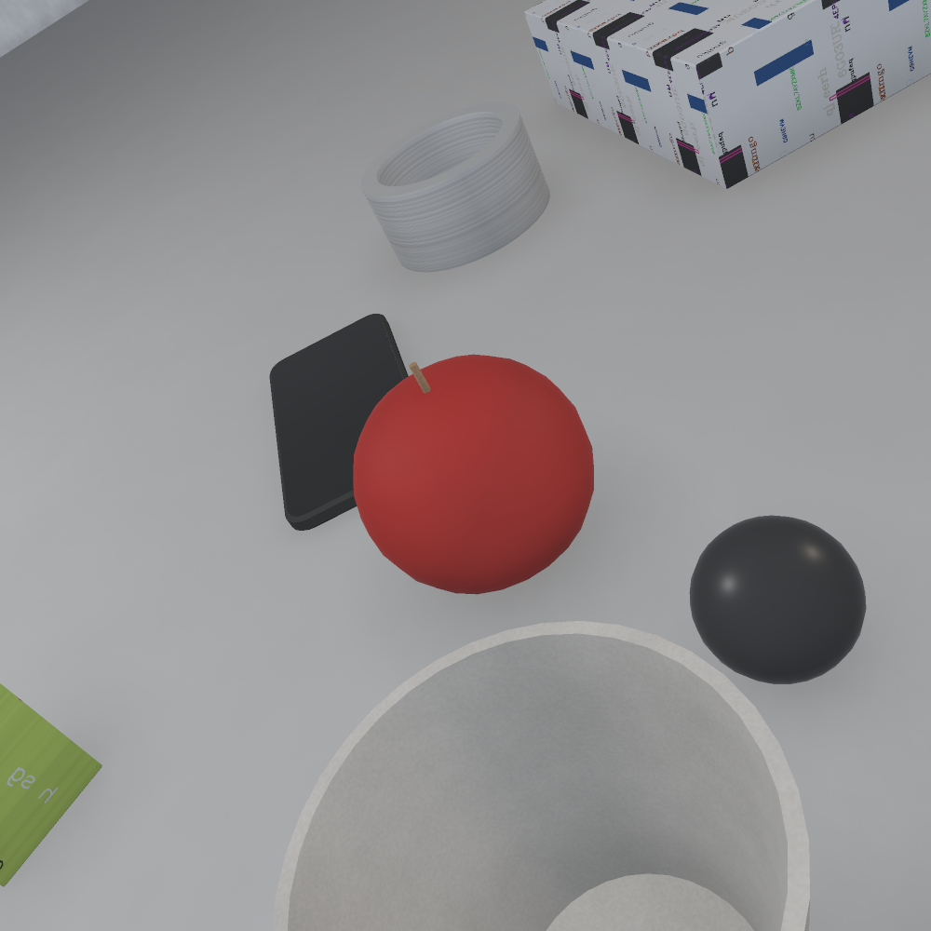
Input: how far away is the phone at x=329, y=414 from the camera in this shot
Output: Approx. 0.419 m.
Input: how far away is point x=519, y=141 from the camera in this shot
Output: Approx. 0.478 m.
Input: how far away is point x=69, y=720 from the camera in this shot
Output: Approx. 0.348 m.
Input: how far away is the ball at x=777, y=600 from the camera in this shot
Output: Approx. 0.213 m.
